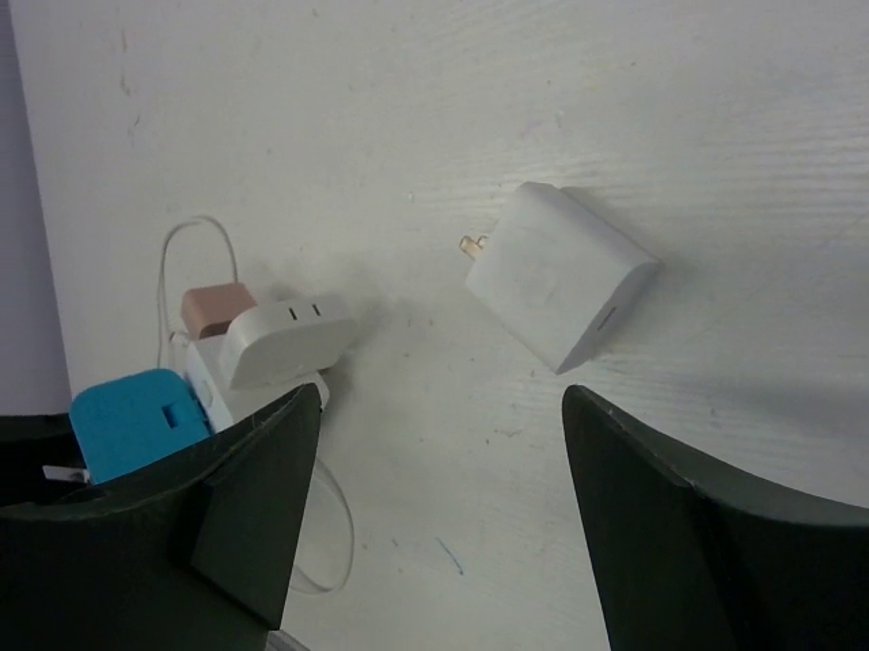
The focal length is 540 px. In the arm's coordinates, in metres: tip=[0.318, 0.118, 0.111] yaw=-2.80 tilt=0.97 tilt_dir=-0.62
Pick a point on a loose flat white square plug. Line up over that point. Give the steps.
Loose flat white square plug: pixel (557, 271)
Where the gripper would land: (561, 362)
Offset right in the image: about -0.002 m
Offset up in the image: about 0.035 m
Image right, in the arm's axes = (cos(yaw), sin(yaw)) = (cos(-2.80), sin(-2.80)) = (-0.942, -0.335)
Image up, in the arm's axes = (-sin(yaw), cos(yaw)) = (0.335, -0.942)
Move = offset right * image right + offset up * image up = -0.002 * (-0.942, -0.335) + 0.035 * (0.335, -0.942) = (0.014, -0.032) m
New position = tip + move = (0.318, 0.118) + (0.014, -0.032) = (0.332, 0.086) m
Length of the move = sqrt(0.014^2 + (-0.032)^2) = 0.035 m
Already lined up (within 0.02 m)? 0.035 >= 0.02, so no
